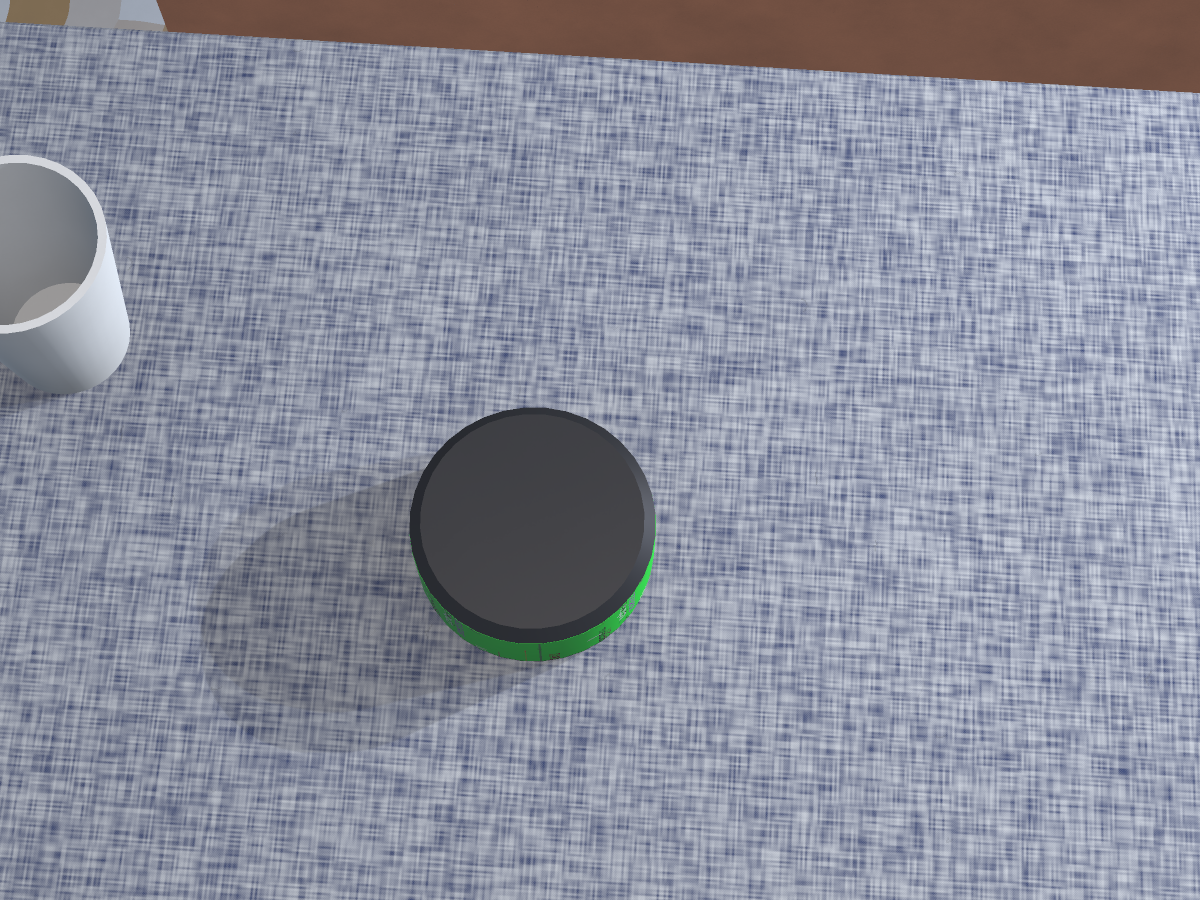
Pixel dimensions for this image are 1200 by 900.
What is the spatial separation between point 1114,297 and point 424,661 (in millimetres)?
290

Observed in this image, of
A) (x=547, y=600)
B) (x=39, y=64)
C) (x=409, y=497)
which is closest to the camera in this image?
(x=547, y=600)

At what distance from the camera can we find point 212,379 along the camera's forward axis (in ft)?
2.50

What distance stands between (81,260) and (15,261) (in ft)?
0.08

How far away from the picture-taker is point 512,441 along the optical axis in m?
0.72

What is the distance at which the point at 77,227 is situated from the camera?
730 mm

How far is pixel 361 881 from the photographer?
2.308 ft

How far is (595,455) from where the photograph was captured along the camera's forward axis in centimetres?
71.6

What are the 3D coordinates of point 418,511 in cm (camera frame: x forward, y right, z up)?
(71.1, -6.2, -2.1)

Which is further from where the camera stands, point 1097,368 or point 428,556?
point 1097,368

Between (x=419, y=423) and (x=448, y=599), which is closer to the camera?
(x=448, y=599)

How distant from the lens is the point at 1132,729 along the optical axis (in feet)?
2.37

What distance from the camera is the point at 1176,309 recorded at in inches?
30.42

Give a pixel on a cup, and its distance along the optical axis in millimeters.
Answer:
[49, 272], 763 millimeters

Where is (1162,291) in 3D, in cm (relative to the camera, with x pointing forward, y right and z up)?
(77.5, 21.1, 5.9)

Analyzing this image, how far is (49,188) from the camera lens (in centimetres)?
71.2

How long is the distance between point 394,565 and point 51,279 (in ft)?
0.55

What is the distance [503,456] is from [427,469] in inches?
1.06
